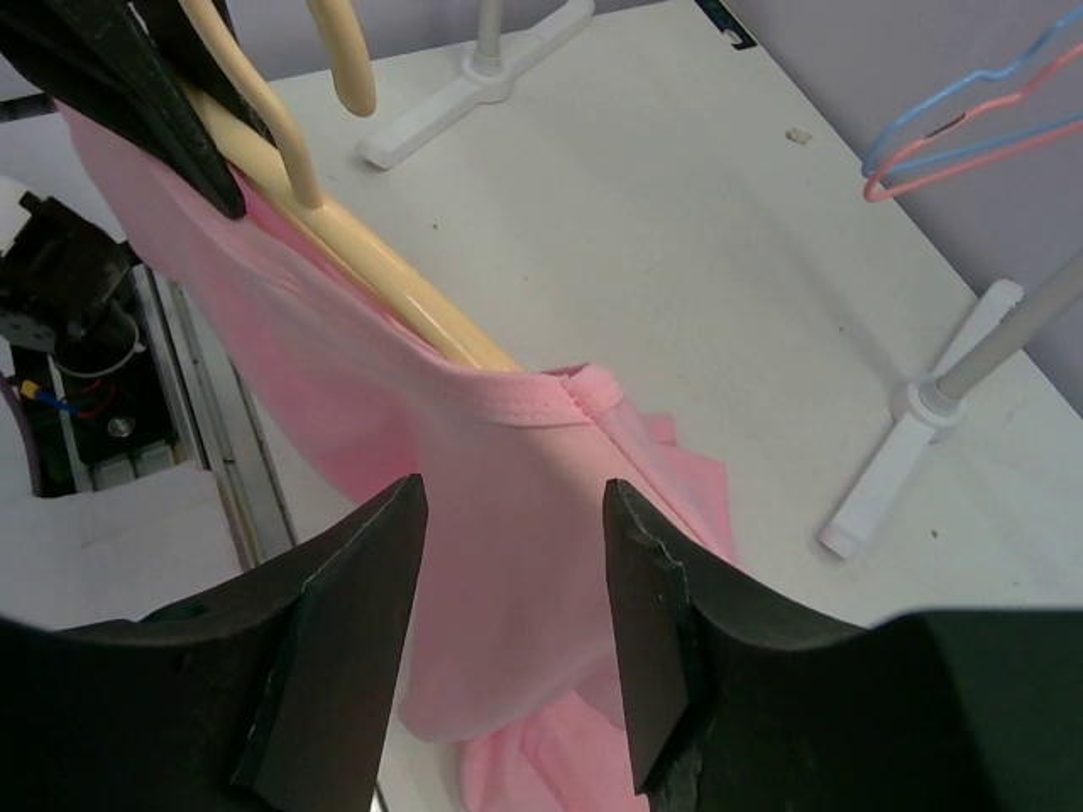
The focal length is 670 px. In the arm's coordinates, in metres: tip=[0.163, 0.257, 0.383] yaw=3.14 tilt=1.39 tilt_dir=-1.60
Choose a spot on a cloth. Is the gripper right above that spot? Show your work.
Cloth: pixel (516, 452)
Going straight down, the gripper lands at: (475, 685)
Offset right in the picture ≈ 0.002 m
Offset up in the picture ≈ 0.020 m
Picture right, in the arm's axes = (cos(yaw), sin(yaw)) = (cos(3.14), sin(3.14)) = (-1.000, 0.002)
Picture up, in the arm's axes = (-sin(yaw), cos(yaw)) = (-0.002, -1.000)
Move = offset right × picture right + offset up × picture up = 0.002 × (-1.000, 0.002) + 0.020 × (-0.002, -1.000) = (-0.002, -0.020) m
Target = tip + move = (0.163, 0.257) + (-0.002, -0.020) = (0.161, 0.237) m
Length of the move = √((-0.002)² + (-0.020)²) = 0.02010 m
Lined up (within 0.02 m)? 0.02010 ≥ 0.02, so no
